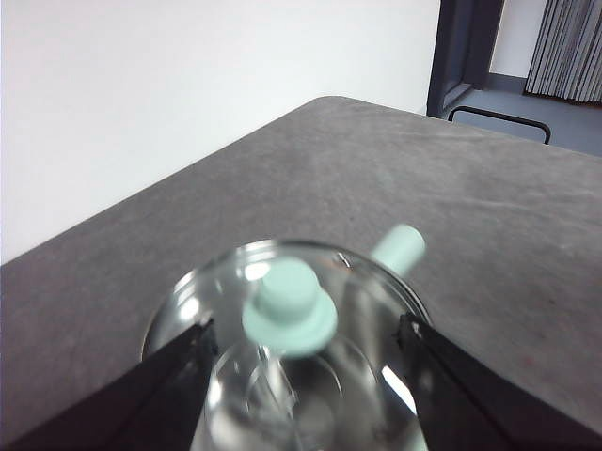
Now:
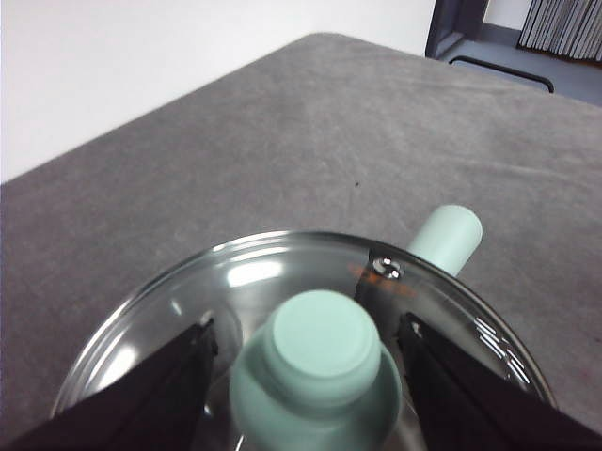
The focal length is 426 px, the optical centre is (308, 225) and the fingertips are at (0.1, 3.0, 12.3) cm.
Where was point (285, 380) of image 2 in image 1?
[270, 300]
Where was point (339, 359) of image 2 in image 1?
[297, 289]
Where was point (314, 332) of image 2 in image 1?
[285, 278]
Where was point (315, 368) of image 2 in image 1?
[284, 289]
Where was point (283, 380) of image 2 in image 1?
[269, 301]
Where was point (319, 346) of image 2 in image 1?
[287, 283]
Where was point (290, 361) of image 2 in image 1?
[271, 289]
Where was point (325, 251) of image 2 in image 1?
[305, 254]
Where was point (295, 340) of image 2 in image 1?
[275, 281]
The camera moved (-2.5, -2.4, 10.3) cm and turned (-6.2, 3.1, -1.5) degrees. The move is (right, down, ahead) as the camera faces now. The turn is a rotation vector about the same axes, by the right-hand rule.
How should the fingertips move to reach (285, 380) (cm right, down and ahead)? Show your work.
Same point in image 1: (270, 300)
Lens distortion: small
Corrected for the turn = (270, 300) rotated by (6.2, -3.1, 1.5) degrees = (246, 252)
Disparity in y = 252 - 380 = -128 px
Pixels from centre = 252 - 225 = 27 px
Depth = (focal length × move down - pixels from centre × move ahead) / disparity = (426 × (-2.4) - 27 × 10.3) / (-128) = (-1022.4 - 278.1) / (-128) = -1300.5 / (-128) = 10.2 cm
Right of the camera = (x - centre x) × depth / focal length = (285 - 308) × 10.2 / 426 = -0.6 cm
Down from the camera = (y - centre y) × depth / focal length = (380 - 225) × 10.2 / 426 = 3.7 cm
From the fingertips = (right, down, depth) - fingertips = (-0.6, 3.7, 10.2) - (0.1, 3.0, 12.3) = (-0.7, 0.7, -2.1) cm
Between the fingers? yes
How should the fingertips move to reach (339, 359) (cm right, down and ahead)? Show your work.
Same point in image 1: (297, 289)
Lens distortion: small
Corrected for the turn = (297, 289) rotated by (6.2, -3.1, 1.5) degrees = (273, 242)
Disparity in y = 242 - 359 = -117 px
Pixels from centre = 242 - 225 = 17 px
Depth = (focal length × move down - pixels from centre × move ahead) / disparity = (426 × (-2.4) - 17 × 10.3) / (-117) = (-1022.4 - 175.1) / (-117) = -1197.5 / (-117) = 10.2 cm
Right of the camera = (x - centre x) × depth / focal length = (339 - 308) × 10.2 / 426 = 0.7 cm
Down from the camera = (y - centre y) × depth / focal length = (359 - 225) × 10.2 / 426 = 3.2 cm
From the fingertips = (right, down, depth) - fingertips = (0.7, 3.2, 10.2) - (0.1, 3.0, 12.3) = (0.6, 0.2, -2.1) cm
Between the fingers? yes
